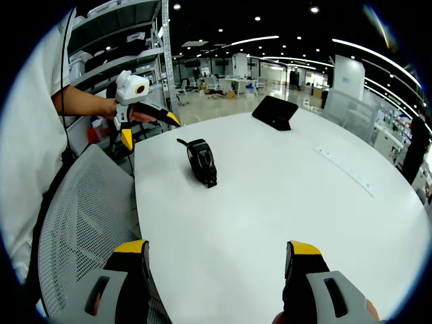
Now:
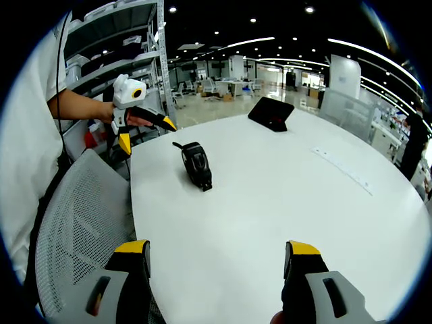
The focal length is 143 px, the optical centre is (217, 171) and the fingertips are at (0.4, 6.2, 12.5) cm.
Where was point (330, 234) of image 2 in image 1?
[331, 234]
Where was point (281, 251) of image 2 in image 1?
[282, 251]
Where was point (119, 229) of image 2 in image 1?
[124, 224]
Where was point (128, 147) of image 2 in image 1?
[130, 143]
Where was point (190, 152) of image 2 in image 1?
[196, 149]
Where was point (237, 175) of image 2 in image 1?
[241, 173]
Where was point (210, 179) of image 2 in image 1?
[215, 176]
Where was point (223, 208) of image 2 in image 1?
[226, 205]
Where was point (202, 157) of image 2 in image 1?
[208, 154]
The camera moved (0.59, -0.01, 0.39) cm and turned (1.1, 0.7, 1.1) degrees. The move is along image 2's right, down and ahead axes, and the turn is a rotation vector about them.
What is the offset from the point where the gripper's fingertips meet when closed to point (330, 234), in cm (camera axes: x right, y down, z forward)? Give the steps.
In image 1: (331, 234)
Lens distortion: too large to triangulate
Depth by eye ~ 19.2 cm
Right of the camera ~ 21.9 cm
Down from the camera ~ 12.2 cm
Offset = (right, down, depth) - fingertips = (21.9, 12.2, 19.2) - (0.4, 6.2, 12.5) = (21.5, 6.0, 6.7) cm
Between the fingers? no
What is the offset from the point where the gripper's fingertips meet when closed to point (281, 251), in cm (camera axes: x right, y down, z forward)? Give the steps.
In image 1: (282, 251)
Lens distortion: too large to triangulate
Depth by eye ~ 19.1 cm
Right of the camera ~ 10.6 cm
Down from the camera ~ 13.1 cm
Offset = (right, down, depth) - fingertips = (10.6, 13.1, 19.1) - (0.4, 6.2, 12.5) = (10.2, 6.9, 6.6) cm
Between the fingers? no
